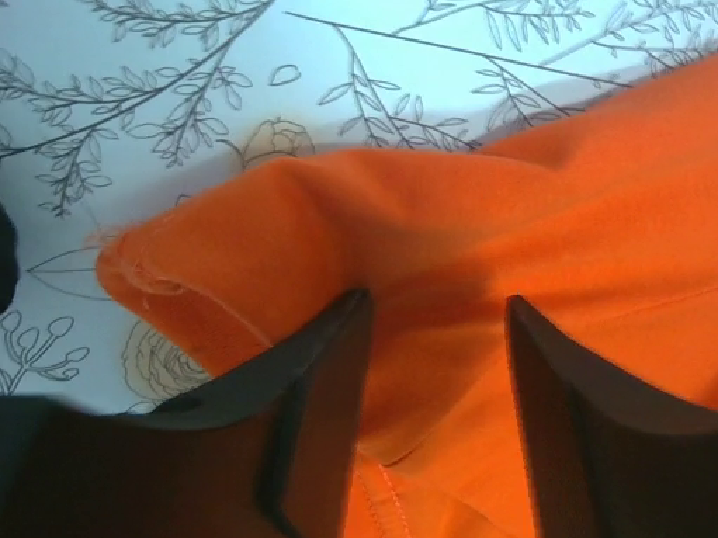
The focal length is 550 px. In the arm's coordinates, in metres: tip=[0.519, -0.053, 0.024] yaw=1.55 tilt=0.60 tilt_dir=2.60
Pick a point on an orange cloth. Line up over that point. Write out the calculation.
Orange cloth: at (700, 225)
Spot straight below the gripper: (433, 304)
Offset right in the picture ~ 0.080 m
Offset up in the picture ~ 0.017 m
Picture right, in the arm's axes = (cos(yaw), sin(yaw)) = (cos(1.55), sin(1.55)) = (0.021, 1.000)
Picture up, in the arm's axes = (-sin(yaw), cos(yaw)) = (-1.000, 0.021)
Move = offset right * picture right + offset up * picture up = 0.080 * (0.021, 1.000) + 0.017 * (-1.000, 0.021) = (-0.015, 0.080) m
New position = tip + move = (0.519, -0.053) + (-0.015, 0.080) = (0.504, 0.027) m
Distance to move = sqrt((-0.015)**2 + 0.080**2) = 0.081 m
Lined up before the move (within 0.02 m)? 0.081 >= 0.02, so no
